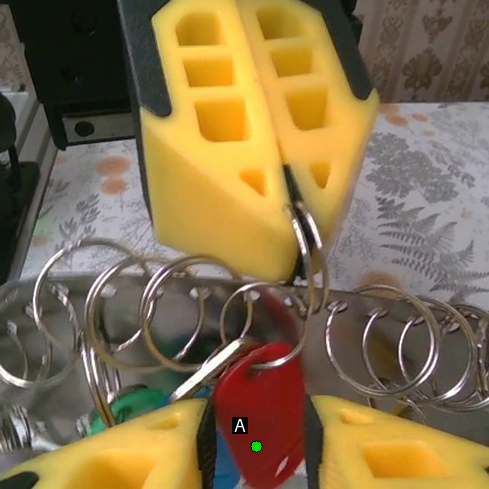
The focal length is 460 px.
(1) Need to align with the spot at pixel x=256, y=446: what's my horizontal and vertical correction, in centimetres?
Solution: Getting the TCP in line with the spot at pixel x=256, y=446 takes 0.1cm left and 1.8cm down.
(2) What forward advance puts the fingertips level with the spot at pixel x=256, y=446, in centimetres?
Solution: The spot at pixel x=256, y=446 lies ahead of the gripper tips, along the gripper axis, by 0.9cm.
